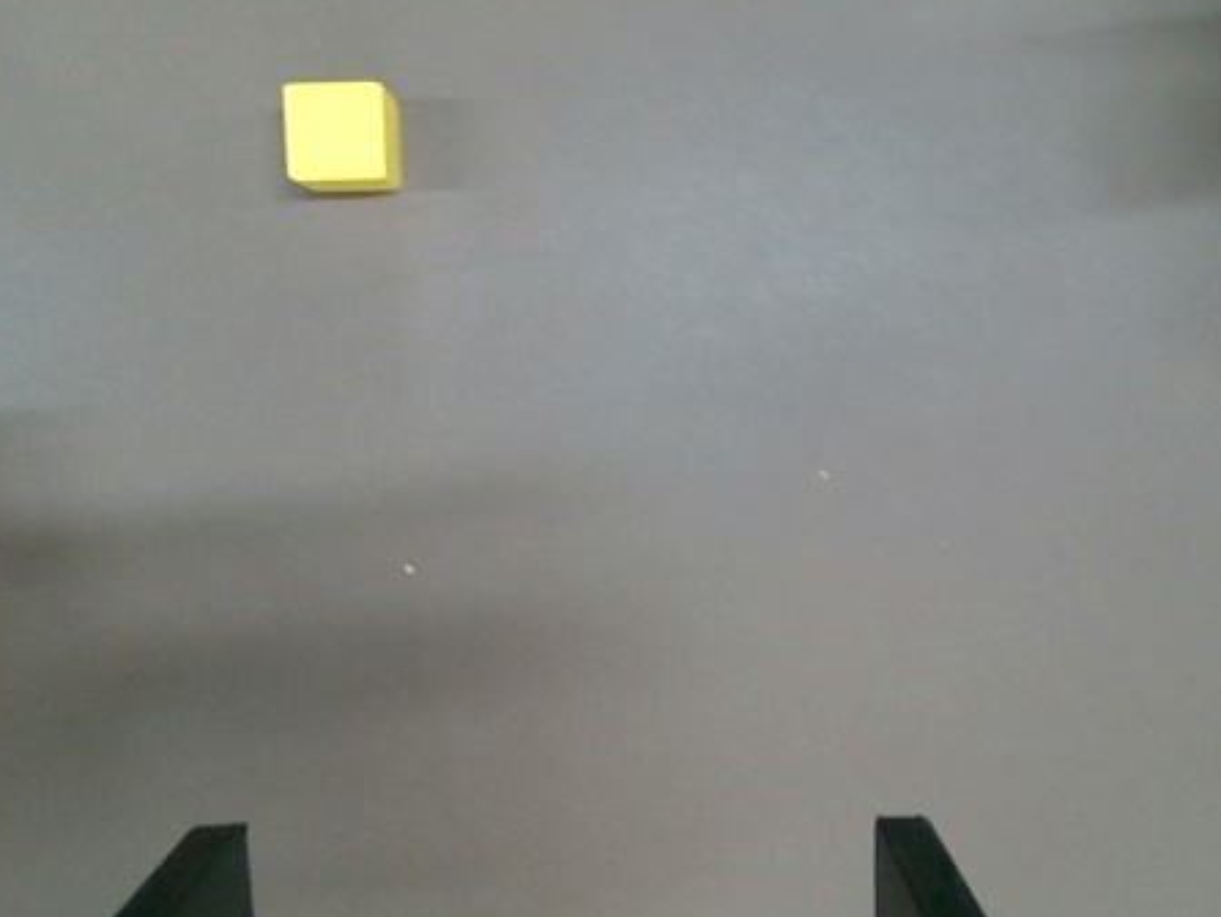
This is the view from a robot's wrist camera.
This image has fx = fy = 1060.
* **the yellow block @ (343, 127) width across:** 56 mm
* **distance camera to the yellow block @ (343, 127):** 534 mm
